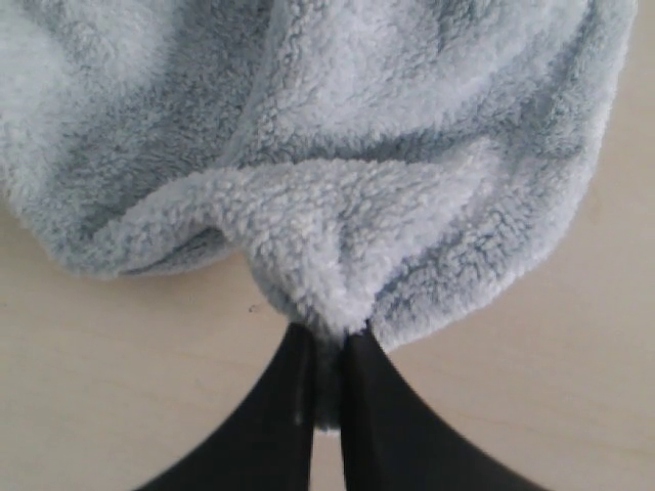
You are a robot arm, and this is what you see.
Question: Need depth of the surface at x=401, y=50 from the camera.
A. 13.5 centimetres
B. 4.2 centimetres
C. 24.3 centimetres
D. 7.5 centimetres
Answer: A.

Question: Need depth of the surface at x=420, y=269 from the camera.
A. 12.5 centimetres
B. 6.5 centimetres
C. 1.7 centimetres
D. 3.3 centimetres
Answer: A.

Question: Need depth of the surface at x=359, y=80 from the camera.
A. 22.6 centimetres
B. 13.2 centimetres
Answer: B.

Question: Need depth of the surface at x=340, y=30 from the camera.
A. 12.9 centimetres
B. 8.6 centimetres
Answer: A.

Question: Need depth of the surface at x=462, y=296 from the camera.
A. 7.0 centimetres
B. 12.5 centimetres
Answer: B.

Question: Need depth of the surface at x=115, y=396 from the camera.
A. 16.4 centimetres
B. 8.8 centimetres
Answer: A.

